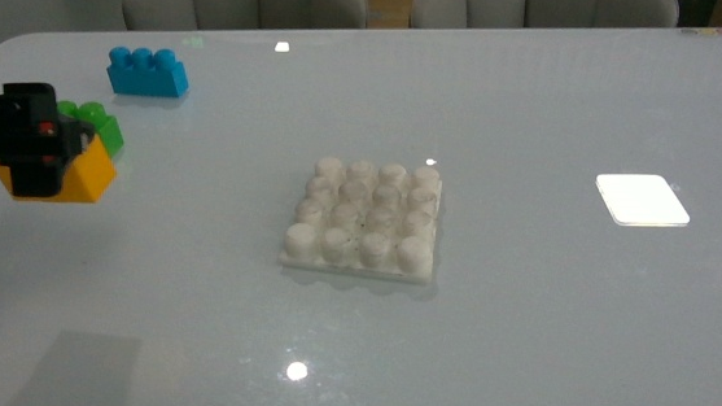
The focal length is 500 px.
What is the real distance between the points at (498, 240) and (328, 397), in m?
0.23
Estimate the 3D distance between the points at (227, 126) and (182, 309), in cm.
29.6
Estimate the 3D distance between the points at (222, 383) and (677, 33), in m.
0.92
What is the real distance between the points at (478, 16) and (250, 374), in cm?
81.0
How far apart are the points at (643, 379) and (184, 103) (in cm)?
56.9
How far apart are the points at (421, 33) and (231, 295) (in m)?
0.66
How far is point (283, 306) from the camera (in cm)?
40.4
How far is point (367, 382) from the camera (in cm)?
34.8
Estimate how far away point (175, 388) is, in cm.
35.1
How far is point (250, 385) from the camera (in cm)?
34.3
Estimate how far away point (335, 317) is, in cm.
38.9
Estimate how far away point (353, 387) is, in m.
0.34
